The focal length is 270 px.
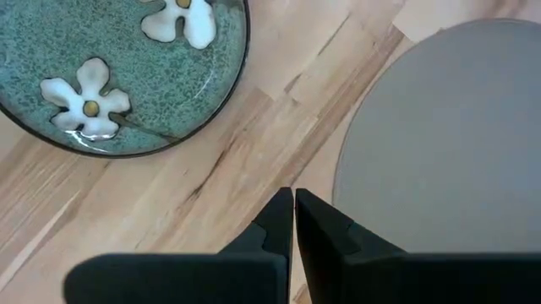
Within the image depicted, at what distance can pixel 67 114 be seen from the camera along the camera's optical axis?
0.725 ft

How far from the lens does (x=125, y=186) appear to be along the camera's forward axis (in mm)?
244

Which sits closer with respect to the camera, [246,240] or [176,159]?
[246,240]

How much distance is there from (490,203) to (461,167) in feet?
0.184

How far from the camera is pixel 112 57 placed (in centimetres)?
22.7

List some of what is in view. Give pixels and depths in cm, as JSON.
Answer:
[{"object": "placemat", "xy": [447, 144], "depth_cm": 28.7}, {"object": "green floral plate", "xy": [111, 68], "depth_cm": 22.7}]

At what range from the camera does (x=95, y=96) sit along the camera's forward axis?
22.6cm

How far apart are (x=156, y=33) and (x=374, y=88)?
0.208m

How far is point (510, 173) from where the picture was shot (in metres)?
0.300

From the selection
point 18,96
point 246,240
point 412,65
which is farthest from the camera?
point 412,65

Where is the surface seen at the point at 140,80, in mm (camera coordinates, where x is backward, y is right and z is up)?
(-231, -112, 63)

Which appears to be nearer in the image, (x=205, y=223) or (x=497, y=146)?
(x=205, y=223)

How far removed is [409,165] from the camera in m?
0.282

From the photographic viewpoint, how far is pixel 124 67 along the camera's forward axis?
229mm

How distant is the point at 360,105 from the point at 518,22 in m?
0.200

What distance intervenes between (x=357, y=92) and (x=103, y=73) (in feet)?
0.753

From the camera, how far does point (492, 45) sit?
28.9 cm

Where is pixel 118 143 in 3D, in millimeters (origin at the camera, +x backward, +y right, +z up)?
(-223, -126, 9)
